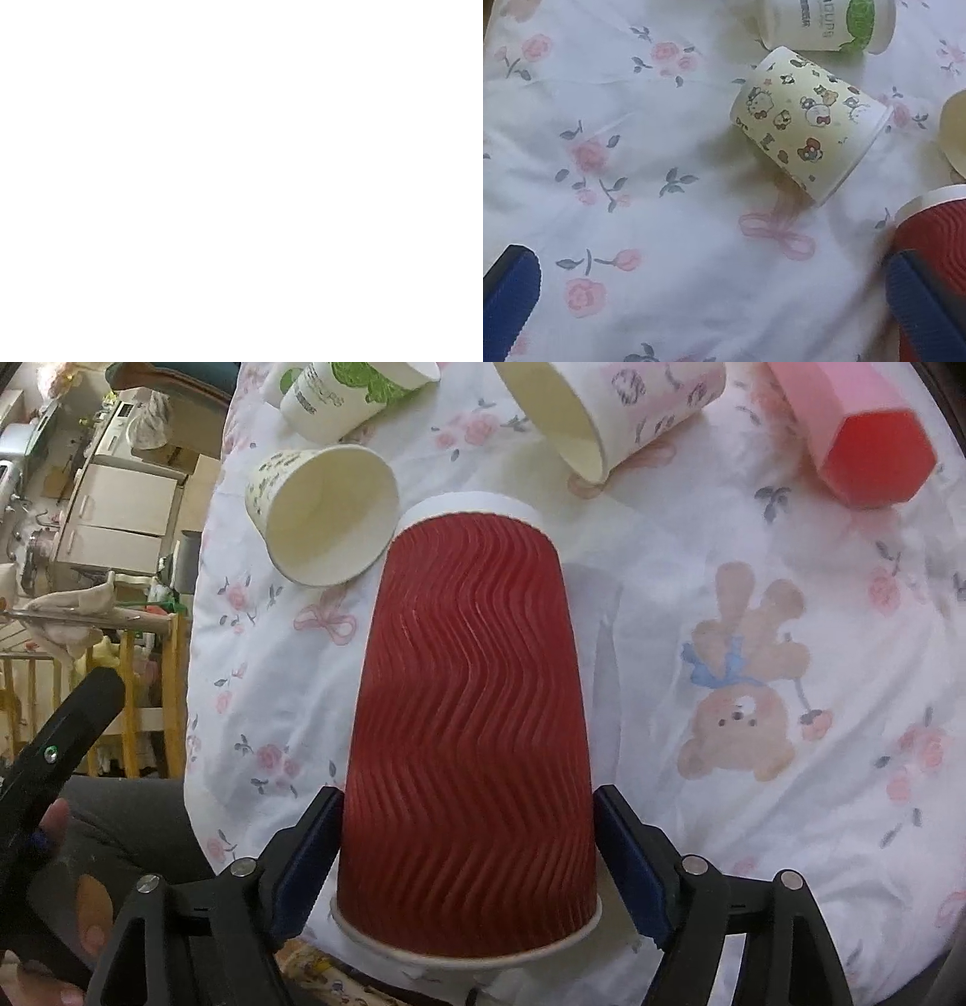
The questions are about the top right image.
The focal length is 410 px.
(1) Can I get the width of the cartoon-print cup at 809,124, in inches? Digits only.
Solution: 2.7
